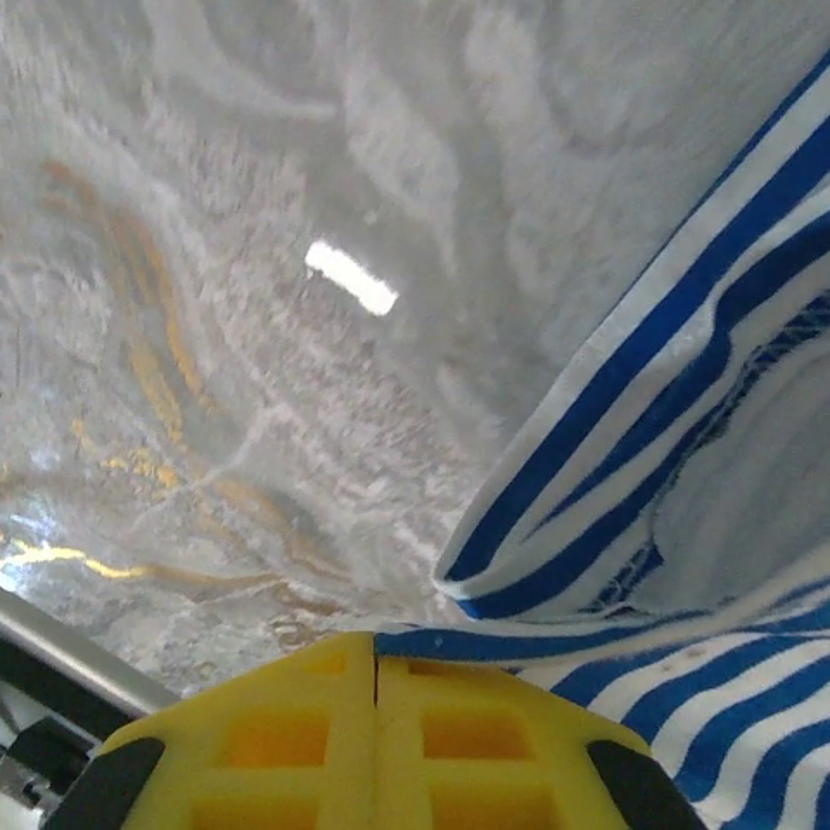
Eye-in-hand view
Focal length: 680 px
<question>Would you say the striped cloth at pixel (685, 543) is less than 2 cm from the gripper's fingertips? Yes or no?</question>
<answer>No.</answer>
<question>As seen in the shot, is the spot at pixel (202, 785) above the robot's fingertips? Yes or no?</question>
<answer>No.</answer>
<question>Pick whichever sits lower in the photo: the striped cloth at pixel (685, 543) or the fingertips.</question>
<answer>The fingertips.</answer>
